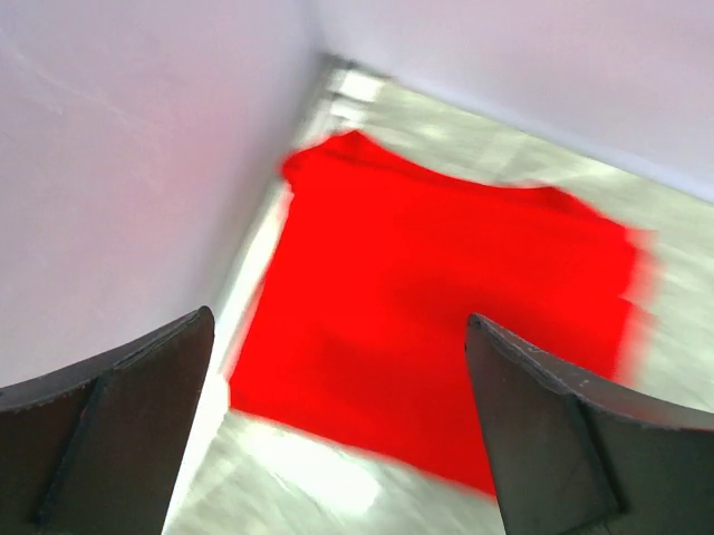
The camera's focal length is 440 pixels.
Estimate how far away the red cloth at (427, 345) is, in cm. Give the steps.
Actual span ≈ 21.0 cm
Endpoints: (396, 457), (474, 183)
Span in pixels = √((474 - 396)² + (457 - 183)²) = 285 px
Distance = focal length × actual span / span in pixels = 440 × 21.0 / 285 = 32.4 cm
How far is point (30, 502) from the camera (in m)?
0.069
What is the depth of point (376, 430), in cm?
31.7
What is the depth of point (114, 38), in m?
0.176
